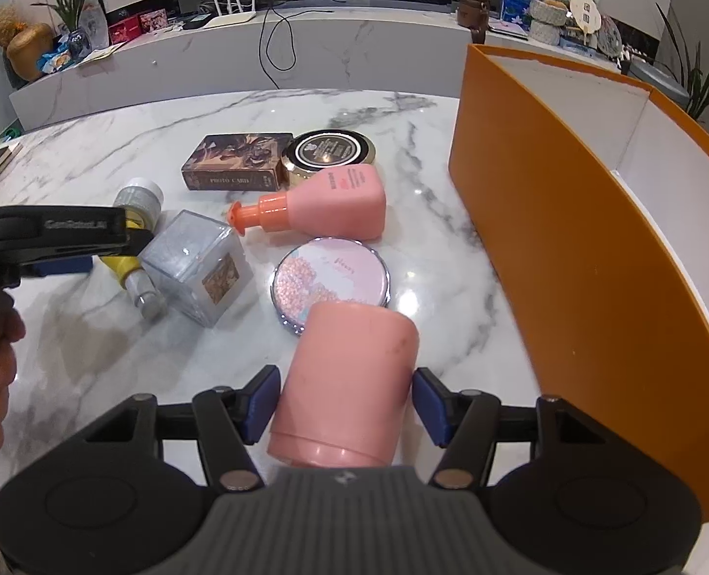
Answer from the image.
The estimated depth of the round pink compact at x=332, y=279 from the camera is 21 centimetres.
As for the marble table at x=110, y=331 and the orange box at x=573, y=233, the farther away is the marble table.
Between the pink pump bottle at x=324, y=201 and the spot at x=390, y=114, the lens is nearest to the pink pump bottle at x=324, y=201.
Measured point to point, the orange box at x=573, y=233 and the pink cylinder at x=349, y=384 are 12 centimetres apart.
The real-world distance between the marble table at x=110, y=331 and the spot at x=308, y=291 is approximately 14 centimetres.
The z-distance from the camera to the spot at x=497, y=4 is 102 centimetres.
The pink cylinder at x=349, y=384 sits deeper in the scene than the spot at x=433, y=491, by 5 centimetres.
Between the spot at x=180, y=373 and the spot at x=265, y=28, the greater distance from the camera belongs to the spot at x=265, y=28.
